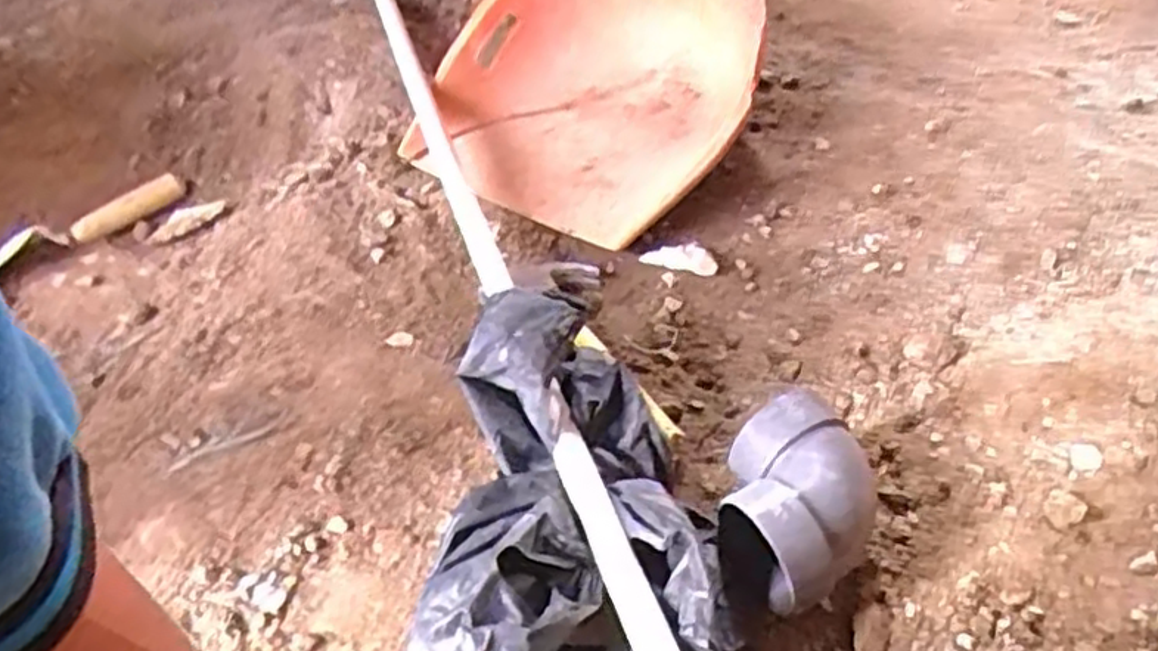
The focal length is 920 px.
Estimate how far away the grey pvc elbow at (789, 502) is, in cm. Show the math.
Endpoints: (762, 406), (841, 579)
Actual size ≈ 14.4 cm
Apparent size = sqrt((841 - 762)^2 + (579 - 406)^2) = 190 px
Distance = focal length * actual size / apparent size = 920 * 14.4 / 190 = 69.7 cm
